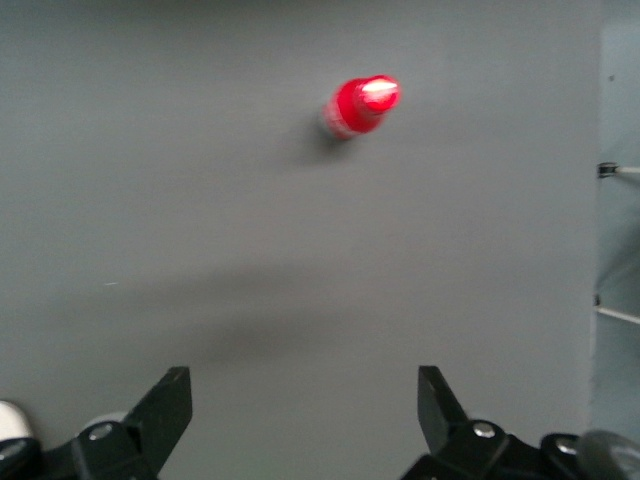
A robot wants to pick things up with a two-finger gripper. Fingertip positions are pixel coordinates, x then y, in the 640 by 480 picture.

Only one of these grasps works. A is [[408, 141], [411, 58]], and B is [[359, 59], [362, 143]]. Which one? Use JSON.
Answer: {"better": "B", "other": "misses"}

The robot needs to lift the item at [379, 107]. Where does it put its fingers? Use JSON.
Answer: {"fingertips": [[338, 82], [394, 124]]}

